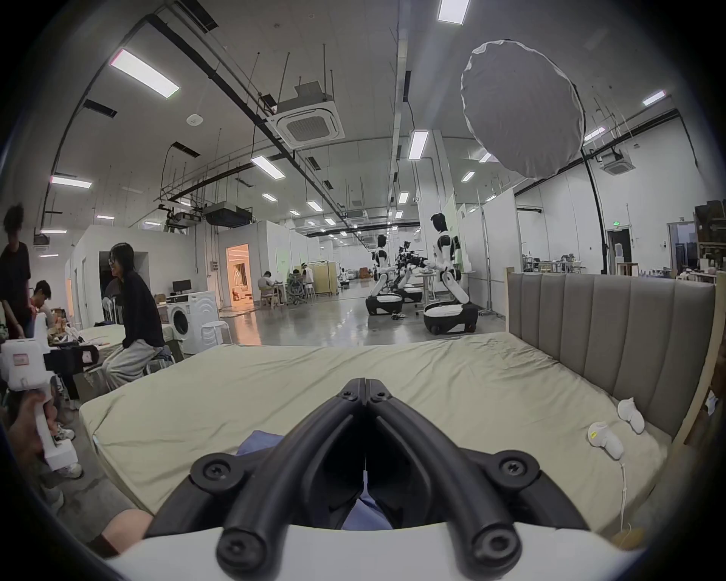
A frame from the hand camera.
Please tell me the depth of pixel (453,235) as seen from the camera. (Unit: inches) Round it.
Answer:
I'd say 100in.
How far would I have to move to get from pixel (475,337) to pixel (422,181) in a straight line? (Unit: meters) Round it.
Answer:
About 6.29m.
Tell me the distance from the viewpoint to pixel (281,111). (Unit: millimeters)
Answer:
It's 2327mm away.
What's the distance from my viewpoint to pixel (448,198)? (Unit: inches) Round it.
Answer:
231in.
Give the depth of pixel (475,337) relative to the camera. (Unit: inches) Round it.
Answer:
43in, roughly.
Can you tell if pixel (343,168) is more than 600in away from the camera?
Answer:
nope
